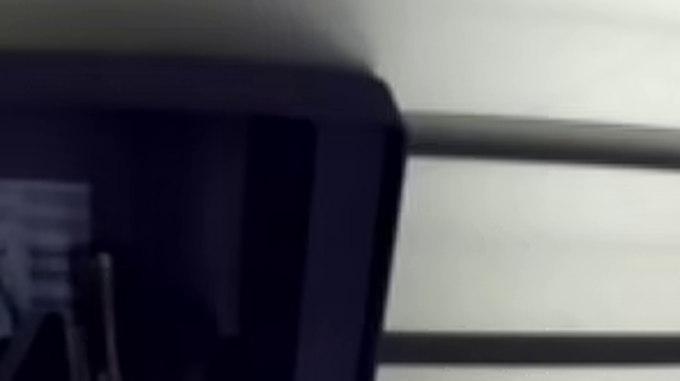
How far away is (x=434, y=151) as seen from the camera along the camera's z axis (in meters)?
0.181

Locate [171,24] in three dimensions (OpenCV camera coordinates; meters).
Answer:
(-0.032, -0.032, 0.165)

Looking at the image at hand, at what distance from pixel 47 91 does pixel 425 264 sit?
0.087 metres

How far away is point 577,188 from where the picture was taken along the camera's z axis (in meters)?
0.183

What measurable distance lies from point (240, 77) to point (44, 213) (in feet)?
0.164

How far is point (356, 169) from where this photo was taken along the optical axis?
0.486 feet

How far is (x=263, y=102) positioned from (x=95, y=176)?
44 mm

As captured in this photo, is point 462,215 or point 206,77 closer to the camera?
point 206,77

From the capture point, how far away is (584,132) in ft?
0.603

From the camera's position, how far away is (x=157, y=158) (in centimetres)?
16.8

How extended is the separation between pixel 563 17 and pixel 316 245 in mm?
67

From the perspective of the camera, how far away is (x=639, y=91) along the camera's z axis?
0.175 meters

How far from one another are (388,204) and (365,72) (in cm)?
3.1

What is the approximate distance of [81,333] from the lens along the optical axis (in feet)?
0.579

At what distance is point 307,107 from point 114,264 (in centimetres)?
5.5

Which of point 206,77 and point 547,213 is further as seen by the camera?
point 547,213

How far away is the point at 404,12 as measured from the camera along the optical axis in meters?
0.167

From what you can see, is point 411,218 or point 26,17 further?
point 411,218

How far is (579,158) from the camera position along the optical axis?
0.602 feet

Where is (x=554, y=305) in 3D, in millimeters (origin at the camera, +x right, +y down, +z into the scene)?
(48, 25, 193)

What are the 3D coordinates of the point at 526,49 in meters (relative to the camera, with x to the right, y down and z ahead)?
(0.037, -0.028, 0.171)
